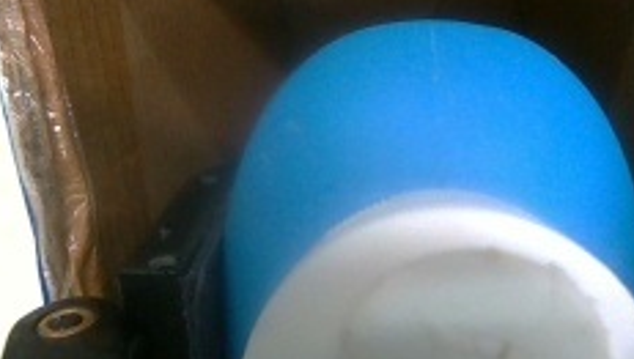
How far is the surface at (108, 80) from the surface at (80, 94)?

approximately 0.010 m

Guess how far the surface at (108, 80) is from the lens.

approximately 0.098 m

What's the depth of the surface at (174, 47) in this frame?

approximately 0.123 m

